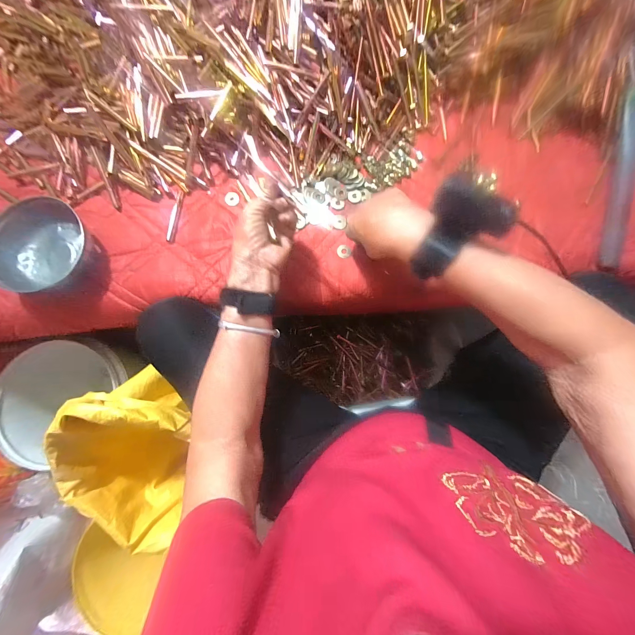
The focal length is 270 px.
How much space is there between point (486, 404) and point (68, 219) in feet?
2.951

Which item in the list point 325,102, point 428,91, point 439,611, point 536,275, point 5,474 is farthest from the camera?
point 5,474

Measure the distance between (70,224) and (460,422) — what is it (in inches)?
35.53

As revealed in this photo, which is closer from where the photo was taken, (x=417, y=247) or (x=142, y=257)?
(x=417, y=247)

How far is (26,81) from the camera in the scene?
468 mm

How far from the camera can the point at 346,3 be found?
0.404 meters

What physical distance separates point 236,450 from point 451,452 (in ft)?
0.788

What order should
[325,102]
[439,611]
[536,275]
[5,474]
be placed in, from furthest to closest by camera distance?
[5,474], [325,102], [536,275], [439,611]

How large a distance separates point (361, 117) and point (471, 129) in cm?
19.4

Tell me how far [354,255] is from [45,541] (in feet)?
3.073

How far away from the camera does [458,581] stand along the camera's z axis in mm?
174

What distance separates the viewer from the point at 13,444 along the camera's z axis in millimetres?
608

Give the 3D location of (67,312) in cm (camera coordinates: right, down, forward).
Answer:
(-41.5, -0.7, 44.8)

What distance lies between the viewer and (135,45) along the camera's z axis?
0.401m

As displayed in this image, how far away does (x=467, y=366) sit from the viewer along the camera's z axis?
2.269ft

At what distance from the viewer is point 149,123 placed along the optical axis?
42.9cm

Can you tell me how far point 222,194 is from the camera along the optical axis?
45.2cm

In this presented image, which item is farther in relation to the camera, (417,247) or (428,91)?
(428,91)

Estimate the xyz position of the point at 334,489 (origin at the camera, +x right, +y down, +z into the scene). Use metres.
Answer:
(0.018, 0.182, 0.286)

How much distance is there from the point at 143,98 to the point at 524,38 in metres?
0.611

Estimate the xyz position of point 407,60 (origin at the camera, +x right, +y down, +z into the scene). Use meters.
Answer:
(0.144, -0.410, 0.432)

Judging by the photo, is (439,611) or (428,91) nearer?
(439,611)

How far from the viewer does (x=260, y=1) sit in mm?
399
